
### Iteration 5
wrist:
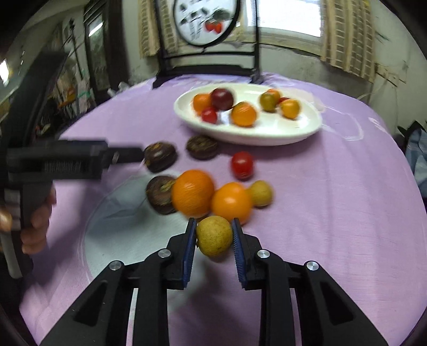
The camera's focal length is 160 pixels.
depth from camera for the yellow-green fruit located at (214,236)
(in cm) 10.7cm
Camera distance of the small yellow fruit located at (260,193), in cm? 14.7cm
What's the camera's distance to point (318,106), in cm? 30.1cm
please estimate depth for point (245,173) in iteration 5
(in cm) 17.3cm

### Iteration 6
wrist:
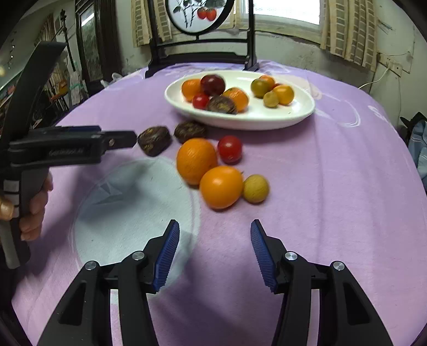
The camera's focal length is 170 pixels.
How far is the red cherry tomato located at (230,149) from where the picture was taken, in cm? 17.7cm
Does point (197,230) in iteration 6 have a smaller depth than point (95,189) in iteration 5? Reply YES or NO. YES
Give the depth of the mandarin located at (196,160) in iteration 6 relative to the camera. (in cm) 14.8cm
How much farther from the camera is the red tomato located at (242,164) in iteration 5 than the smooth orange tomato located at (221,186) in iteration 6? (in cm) 3.8cm
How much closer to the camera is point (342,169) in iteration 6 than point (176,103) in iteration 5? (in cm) 8.1cm
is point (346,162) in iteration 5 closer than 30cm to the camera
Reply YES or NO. YES
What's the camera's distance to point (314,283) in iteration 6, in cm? 5.9cm
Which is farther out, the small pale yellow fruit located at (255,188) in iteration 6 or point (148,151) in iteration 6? Point (148,151) in iteration 6
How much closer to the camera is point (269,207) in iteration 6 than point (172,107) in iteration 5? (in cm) 18.3cm
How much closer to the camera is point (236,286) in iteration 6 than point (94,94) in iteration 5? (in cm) 121.8cm
